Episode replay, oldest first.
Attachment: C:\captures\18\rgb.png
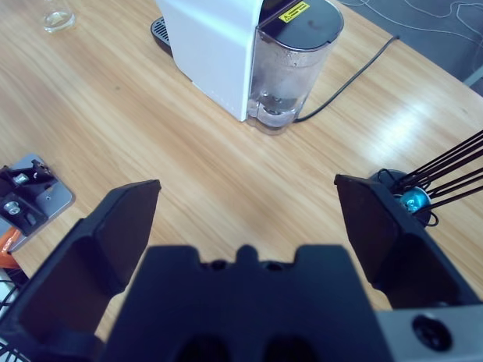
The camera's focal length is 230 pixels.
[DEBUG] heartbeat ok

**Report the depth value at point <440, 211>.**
36.9 cm

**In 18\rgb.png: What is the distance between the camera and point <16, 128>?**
38.6 cm

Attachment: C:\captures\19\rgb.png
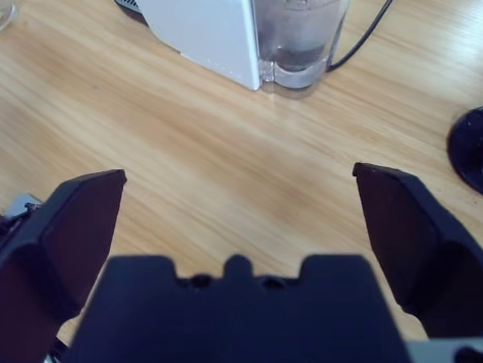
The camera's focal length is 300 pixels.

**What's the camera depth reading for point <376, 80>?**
38.1 cm

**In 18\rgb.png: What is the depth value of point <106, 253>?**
7.6 cm

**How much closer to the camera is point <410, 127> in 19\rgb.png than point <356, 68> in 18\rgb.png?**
11.9 cm

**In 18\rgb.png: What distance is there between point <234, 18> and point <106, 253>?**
28.5 cm

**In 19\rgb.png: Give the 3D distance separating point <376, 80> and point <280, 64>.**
13.5 cm

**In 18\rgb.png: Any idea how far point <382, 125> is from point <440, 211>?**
17.9 cm

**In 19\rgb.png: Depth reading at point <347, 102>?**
37.8 cm

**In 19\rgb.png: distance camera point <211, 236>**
35.4 cm

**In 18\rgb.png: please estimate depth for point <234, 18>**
26.9 cm

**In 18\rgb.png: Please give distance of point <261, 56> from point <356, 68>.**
30.1 cm

